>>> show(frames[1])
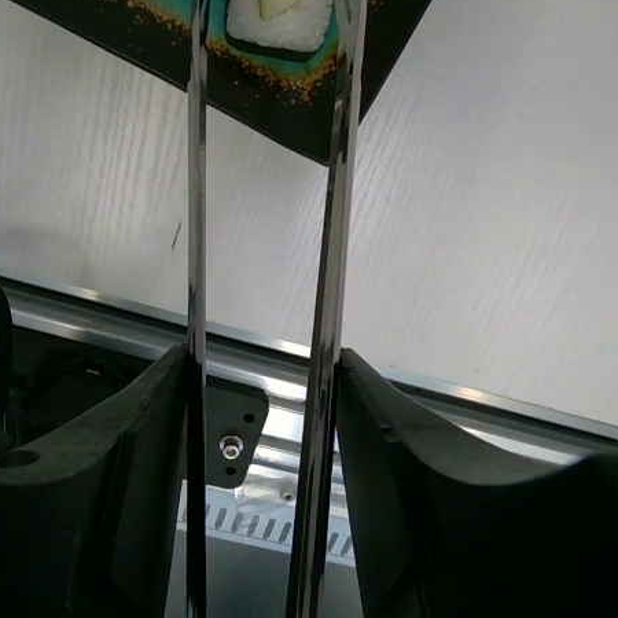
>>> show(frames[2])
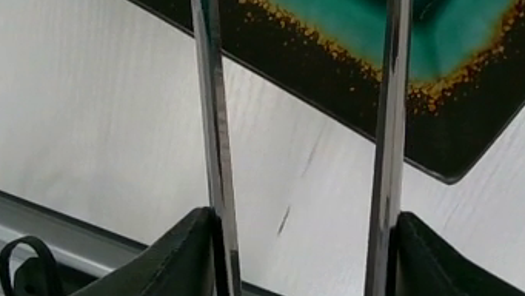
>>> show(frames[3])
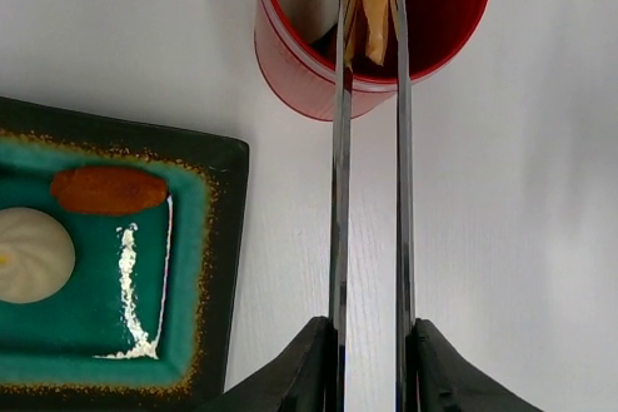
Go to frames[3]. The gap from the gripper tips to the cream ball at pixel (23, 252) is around 254 mm.
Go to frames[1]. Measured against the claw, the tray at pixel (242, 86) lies left.
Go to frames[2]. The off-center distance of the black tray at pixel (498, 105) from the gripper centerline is 69 mm to the right.
